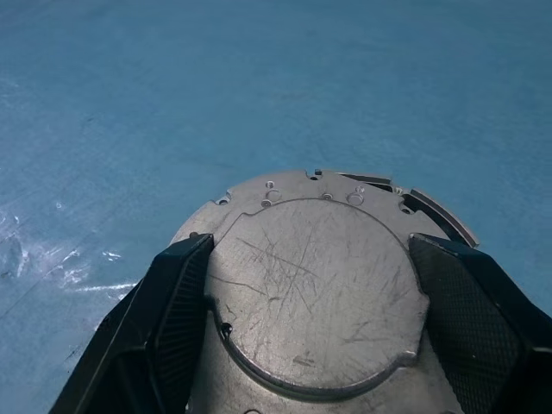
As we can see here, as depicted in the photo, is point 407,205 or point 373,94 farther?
point 373,94

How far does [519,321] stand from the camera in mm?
60

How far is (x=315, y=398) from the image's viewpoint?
75 millimetres

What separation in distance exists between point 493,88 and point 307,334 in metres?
0.168

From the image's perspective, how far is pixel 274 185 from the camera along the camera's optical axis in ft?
0.378

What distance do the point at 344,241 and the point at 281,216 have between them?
20 mm

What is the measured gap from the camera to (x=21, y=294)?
0.446 ft

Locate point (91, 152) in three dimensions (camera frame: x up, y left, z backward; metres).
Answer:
(0.028, 0.092, -0.173)

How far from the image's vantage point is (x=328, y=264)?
93 millimetres

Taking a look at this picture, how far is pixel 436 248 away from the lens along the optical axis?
8.6 cm

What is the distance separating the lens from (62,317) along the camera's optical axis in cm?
12.9

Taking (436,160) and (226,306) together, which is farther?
(436,160)

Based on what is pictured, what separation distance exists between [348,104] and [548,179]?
0.094 metres

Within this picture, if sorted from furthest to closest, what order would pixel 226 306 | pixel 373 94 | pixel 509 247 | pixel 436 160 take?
1. pixel 373 94
2. pixel 436 160
3. pixel 509 247
4. pixel 226 306

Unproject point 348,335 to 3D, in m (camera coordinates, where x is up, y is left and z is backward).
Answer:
(-0.031, -0.019, -0.081)

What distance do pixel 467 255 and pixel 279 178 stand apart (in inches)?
2.43

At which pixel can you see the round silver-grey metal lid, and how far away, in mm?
(316, 289), 89 mm

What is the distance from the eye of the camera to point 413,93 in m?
0.176
